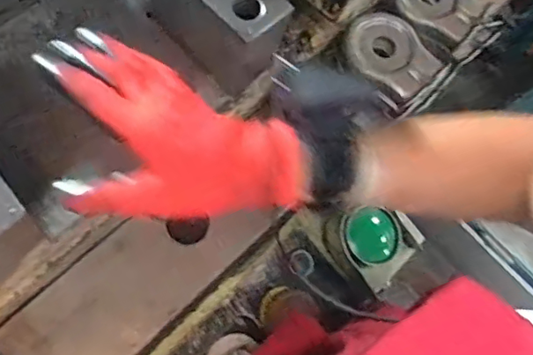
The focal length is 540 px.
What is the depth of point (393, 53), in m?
0.670
